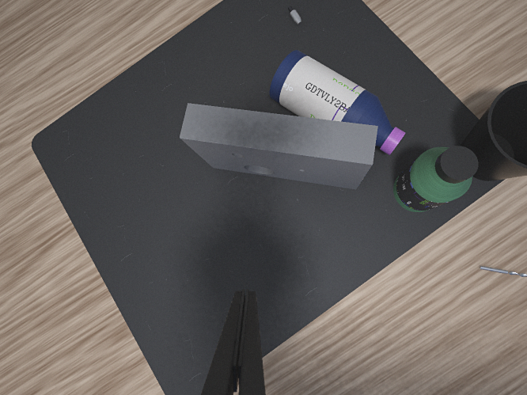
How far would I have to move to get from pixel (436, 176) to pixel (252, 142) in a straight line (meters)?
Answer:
0.169 metres
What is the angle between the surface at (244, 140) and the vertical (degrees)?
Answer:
90°
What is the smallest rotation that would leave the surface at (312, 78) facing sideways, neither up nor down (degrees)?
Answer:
90°
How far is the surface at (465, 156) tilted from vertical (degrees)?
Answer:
90°
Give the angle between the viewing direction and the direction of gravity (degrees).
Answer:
13°
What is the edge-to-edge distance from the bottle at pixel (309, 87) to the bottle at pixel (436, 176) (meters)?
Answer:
0.023 metres
